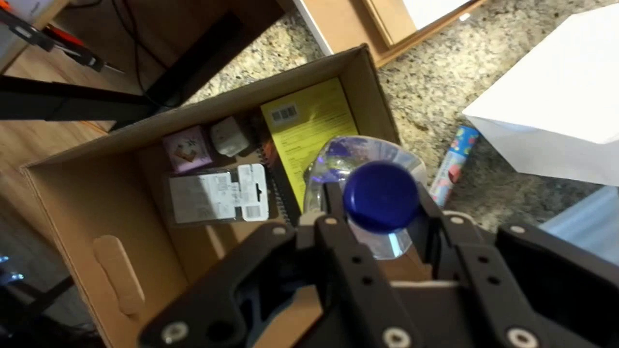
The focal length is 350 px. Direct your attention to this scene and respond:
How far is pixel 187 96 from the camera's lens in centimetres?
141.9

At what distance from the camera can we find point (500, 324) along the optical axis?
7.3cm

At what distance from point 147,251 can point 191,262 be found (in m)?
0.121

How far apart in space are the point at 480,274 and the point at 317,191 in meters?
0.113

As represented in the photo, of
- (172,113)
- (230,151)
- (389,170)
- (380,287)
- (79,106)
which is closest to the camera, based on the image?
(380,287)

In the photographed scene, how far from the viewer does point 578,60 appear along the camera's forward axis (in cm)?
45.4

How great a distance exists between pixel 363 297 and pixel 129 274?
0.437 metres

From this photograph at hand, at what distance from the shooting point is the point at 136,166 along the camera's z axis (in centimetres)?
61.1

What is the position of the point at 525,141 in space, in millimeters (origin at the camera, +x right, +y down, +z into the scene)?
(295, -45, 490)

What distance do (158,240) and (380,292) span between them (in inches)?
22.80

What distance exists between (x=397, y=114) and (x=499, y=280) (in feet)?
1.910

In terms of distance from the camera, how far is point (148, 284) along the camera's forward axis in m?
0.495

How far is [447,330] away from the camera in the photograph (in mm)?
82

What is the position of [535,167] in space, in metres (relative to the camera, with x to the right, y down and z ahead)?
(0.342, -0.011, 0.543)

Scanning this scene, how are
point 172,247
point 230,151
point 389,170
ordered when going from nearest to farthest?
point 389,170 < point 230,151 < point 172,247

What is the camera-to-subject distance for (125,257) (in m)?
0.438

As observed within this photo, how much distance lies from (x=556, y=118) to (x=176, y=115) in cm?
42.3

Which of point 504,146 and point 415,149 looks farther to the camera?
point 415,149

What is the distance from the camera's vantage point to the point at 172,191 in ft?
2.006

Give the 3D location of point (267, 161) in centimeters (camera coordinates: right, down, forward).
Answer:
(-7.7, -2.3, 61.5)

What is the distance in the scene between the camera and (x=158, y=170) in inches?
24.35

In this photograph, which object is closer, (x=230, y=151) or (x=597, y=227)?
(x=230, y=151)

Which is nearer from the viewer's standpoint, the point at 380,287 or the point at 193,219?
the point at 380,287
